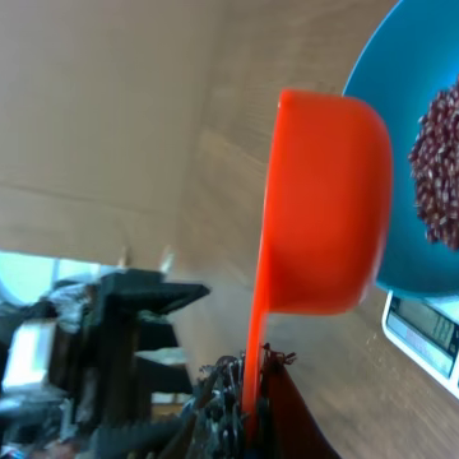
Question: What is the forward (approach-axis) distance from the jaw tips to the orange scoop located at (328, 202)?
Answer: 1.5 centimetres

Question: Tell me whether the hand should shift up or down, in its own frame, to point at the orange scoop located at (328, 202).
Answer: up

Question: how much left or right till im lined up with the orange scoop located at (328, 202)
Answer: 1.5 centimetres to the right

